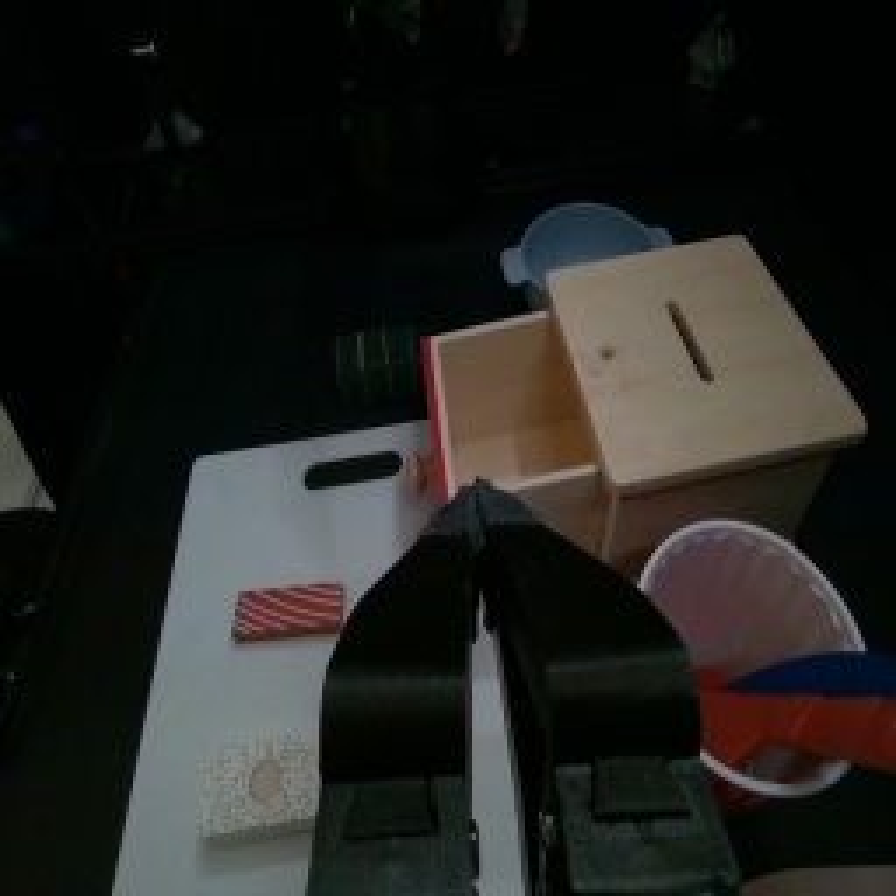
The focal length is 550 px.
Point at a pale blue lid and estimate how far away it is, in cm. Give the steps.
Position in the image: (579, 246)
Opposite edges: (504, 279), (630, 217)
Apparent span = √((630 − 504)² + (279 − 217)²) = 140 px
Real span ≈ 13.3 cm
Depth = focal length × real span / apparent span = 550 × 13.3 / 140 = 52.2 cm
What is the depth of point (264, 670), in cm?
36.5
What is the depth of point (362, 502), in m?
0.435
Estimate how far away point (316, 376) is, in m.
0.518
